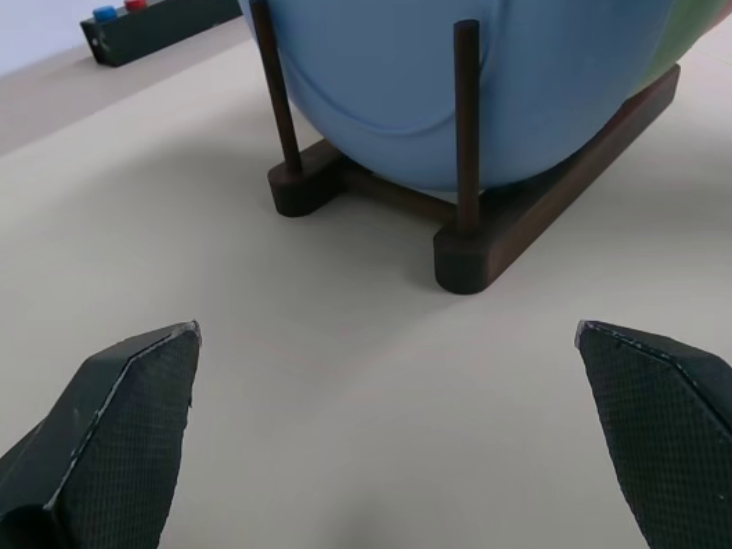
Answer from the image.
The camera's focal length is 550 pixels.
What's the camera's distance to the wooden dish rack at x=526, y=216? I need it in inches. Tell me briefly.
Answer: 9.1 inches, roughly.
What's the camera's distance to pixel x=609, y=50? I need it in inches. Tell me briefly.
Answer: 6.8 inches, roughly.
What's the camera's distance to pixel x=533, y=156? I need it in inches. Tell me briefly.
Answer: 8.2 inches, roughly.
